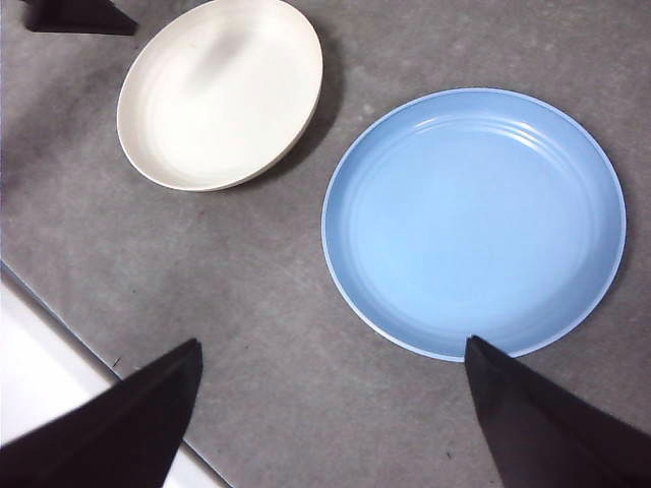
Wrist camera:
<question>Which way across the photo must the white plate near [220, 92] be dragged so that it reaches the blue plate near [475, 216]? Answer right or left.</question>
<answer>Right</answer>
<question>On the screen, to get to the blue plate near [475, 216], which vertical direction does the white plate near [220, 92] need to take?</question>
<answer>Down</answer>
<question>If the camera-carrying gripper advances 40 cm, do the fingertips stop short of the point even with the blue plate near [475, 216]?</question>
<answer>Nope</answer>
